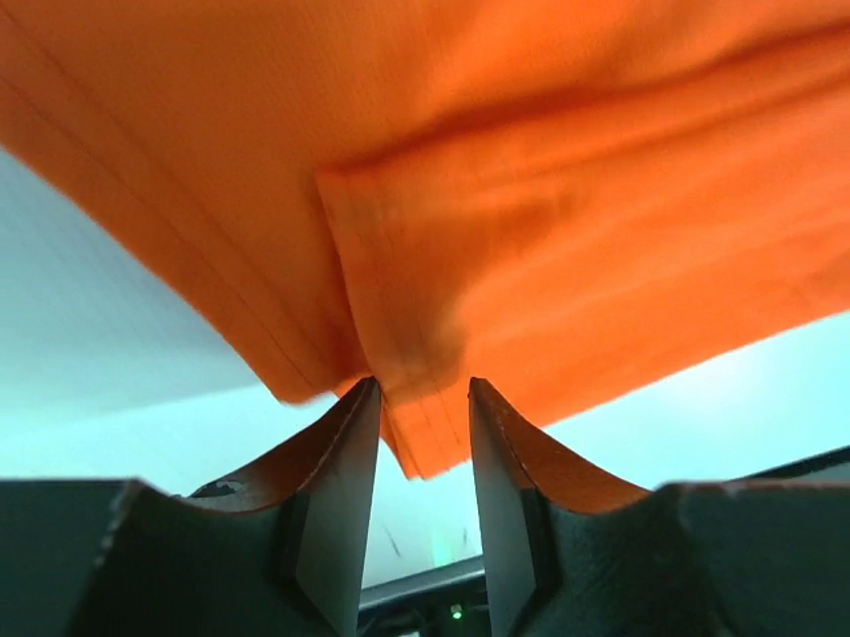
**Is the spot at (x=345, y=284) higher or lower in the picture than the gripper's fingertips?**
Higher.

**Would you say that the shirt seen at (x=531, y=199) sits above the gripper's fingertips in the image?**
Yep.

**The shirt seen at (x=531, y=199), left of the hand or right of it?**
Right.

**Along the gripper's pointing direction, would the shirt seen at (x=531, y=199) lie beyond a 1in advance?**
Nope.

